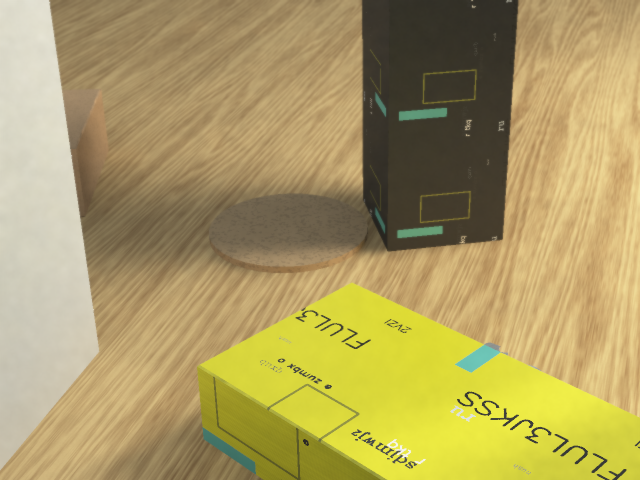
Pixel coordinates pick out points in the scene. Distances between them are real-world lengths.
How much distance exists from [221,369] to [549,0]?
0.725m

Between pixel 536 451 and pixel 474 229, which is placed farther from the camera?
pixel 474 229

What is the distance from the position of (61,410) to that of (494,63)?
0.277 m

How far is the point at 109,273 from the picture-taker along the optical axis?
22.82 inches

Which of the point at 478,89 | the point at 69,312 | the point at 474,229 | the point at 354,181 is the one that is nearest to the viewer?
the point at 69,312

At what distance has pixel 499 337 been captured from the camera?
1.691ft

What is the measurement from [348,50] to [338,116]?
155mm

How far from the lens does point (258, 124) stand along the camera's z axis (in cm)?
76.8

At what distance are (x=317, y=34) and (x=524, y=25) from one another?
0.621ft

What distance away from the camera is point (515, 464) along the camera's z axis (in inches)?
14.71

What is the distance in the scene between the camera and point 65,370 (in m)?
0.481

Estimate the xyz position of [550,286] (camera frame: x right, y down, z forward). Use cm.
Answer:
(12.1, 2.4, 55.7)

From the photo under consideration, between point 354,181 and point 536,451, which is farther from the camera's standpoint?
point 354,181

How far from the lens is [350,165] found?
70.0 cm

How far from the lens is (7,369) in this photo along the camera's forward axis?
0.433m

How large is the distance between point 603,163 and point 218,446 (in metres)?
0.365

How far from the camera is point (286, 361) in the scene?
0.433m

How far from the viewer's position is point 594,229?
613 mm

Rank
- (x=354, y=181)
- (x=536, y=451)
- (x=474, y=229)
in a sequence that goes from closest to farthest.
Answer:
1. (x=536, y=451)
2. (x=474, y=229)
3. (x=354, y=181)

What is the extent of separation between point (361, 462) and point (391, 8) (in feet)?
0.814

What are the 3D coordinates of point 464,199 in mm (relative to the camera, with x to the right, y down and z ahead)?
(80, -22, 586)

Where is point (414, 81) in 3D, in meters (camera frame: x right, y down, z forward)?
(0.049, -0.082, 0.549)
